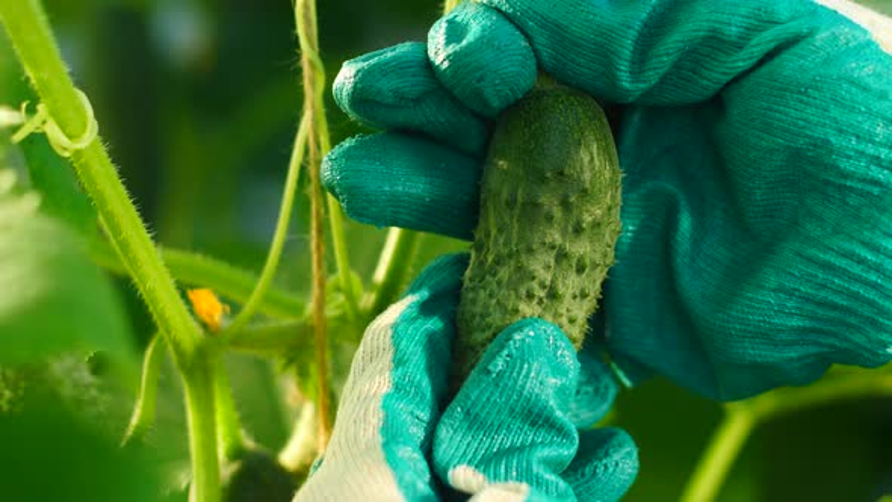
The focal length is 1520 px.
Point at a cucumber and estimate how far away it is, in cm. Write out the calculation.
Pixel: (542, 221)
Opposite edges: (463, 378), (575, 91)
Size in pixels = sqrt((575 - 463)^2 + (378 - 91)^2) = 308 px
Actual size: about 8.2 cm
Distance = focal length * actual size / size in pixels = 1520 * 8.2 / 308 = 40.5 cm
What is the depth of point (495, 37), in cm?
38.9
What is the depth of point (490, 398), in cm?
38.8
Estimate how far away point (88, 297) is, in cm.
28.8
